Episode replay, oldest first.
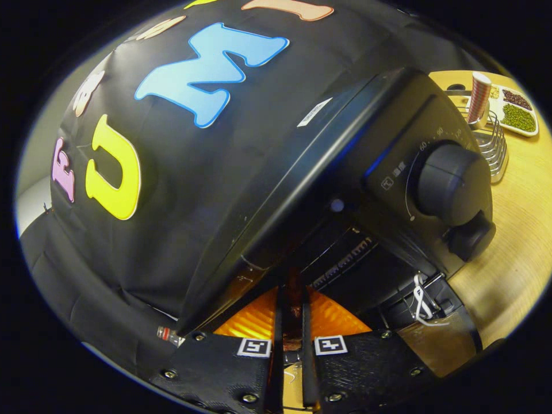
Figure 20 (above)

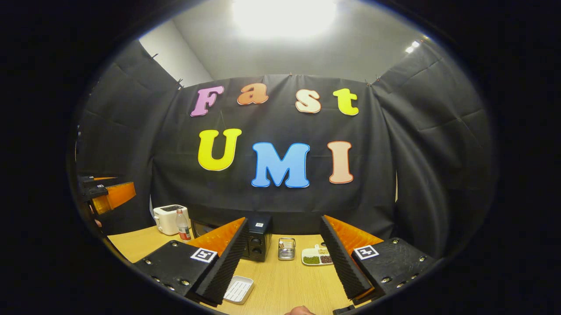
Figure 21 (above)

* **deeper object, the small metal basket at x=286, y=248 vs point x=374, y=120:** point x=374, y=120
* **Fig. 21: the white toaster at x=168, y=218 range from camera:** 51 centimeters
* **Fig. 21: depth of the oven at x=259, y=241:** 44 centimeters
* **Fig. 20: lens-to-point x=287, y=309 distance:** 10 centimeters
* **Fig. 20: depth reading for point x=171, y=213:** 45 centimeters
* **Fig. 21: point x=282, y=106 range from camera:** 91 centimeters
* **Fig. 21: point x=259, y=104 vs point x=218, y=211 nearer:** point x=218, y=211
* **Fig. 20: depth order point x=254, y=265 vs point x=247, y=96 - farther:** point x=247, y=96
